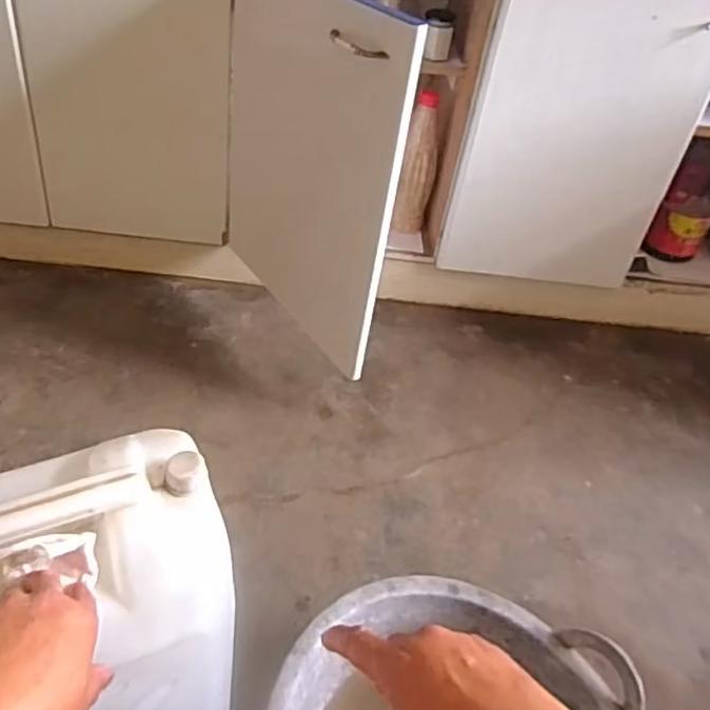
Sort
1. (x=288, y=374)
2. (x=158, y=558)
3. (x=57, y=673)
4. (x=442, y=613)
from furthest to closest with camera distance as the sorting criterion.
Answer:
(x=288, y=374), (x=442, y=613), (x=158, y=558), (x=57, y=673)

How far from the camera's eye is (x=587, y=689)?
2.583 feet

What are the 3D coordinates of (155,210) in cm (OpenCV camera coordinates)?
(-40.4, -29.2, 123.2)

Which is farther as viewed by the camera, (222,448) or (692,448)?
(692,448)

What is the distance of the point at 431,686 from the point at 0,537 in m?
0.31

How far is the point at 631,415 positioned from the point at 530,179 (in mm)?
456

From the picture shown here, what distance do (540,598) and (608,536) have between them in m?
0.16

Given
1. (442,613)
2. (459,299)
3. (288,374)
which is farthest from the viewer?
(459,299)

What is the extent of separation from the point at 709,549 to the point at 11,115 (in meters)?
1.35

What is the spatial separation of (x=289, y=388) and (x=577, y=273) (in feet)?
2.07

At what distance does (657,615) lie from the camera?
3.307ft

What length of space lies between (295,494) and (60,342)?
526 mm

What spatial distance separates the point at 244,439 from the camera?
1060 millimetres

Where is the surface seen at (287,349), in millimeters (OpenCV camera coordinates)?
(-138, -18, 1262)

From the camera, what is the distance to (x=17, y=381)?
1082 millimetres

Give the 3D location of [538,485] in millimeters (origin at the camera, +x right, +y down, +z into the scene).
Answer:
(282, 195, 1127)

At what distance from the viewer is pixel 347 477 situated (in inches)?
41.99

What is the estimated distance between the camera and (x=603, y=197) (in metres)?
1.24

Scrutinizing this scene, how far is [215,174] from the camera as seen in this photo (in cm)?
117.5

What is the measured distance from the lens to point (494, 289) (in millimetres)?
1365

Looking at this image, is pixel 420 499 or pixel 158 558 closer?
pixel 158 558

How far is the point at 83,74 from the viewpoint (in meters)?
1.05
